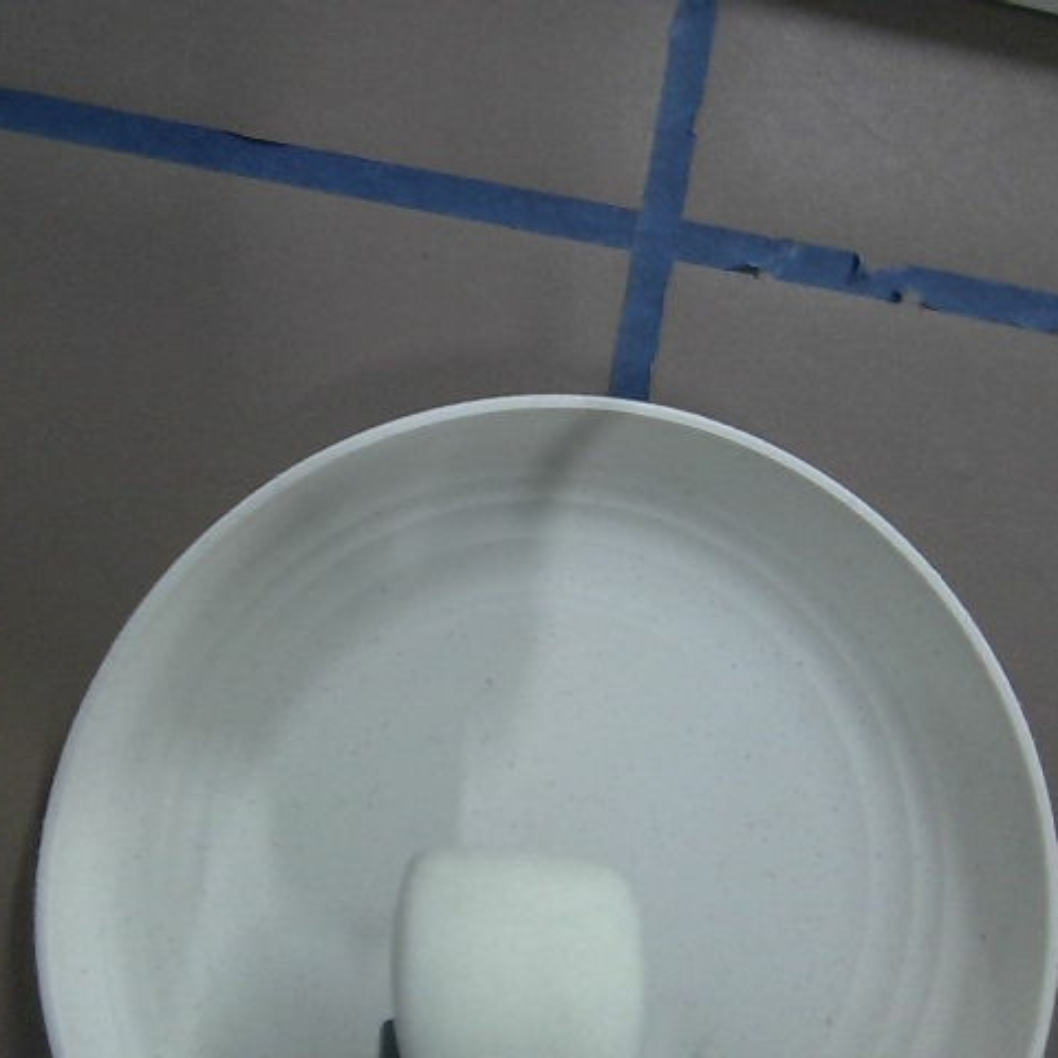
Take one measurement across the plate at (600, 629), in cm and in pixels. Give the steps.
Real span ≈ 19.1 cm
Opposite edges: (73, 727), (1023, 727)
Span in pixels = 1023 - 73 = 950 px
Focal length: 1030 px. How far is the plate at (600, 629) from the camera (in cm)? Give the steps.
Depth = focal length * real span / span in pixels = 1030 * 19.1 / 950 = 20.7 cm
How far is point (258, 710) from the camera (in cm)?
22.3
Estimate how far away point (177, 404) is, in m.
0.23
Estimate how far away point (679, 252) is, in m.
0.24
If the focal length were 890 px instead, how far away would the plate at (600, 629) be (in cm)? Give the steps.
Depth = focal length * real span / span in pixels = 890 * 19.1 / 950 = 17.9 cm
